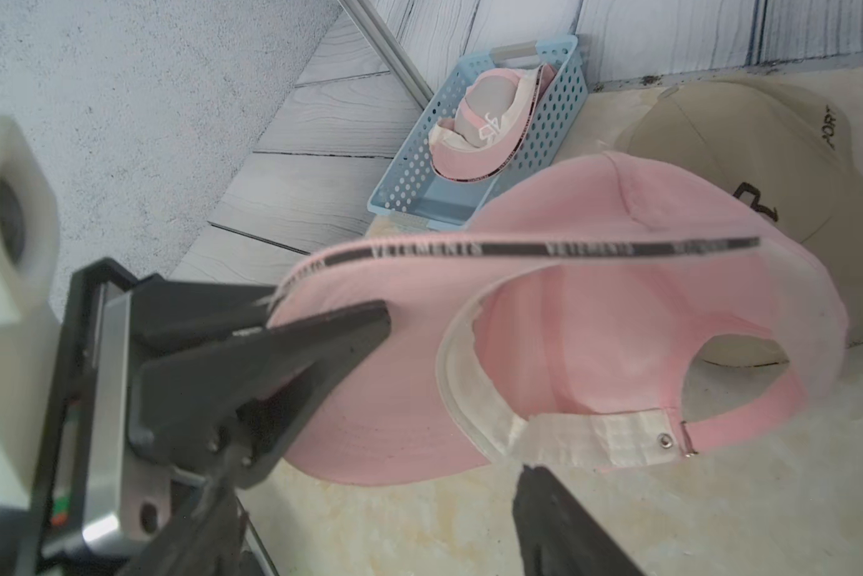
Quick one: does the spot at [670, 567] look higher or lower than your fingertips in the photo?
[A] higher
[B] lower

B

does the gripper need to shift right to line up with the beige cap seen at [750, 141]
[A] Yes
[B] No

A

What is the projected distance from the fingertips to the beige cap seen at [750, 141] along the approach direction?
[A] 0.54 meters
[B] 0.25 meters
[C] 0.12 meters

B

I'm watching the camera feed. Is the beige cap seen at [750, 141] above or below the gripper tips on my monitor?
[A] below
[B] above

B

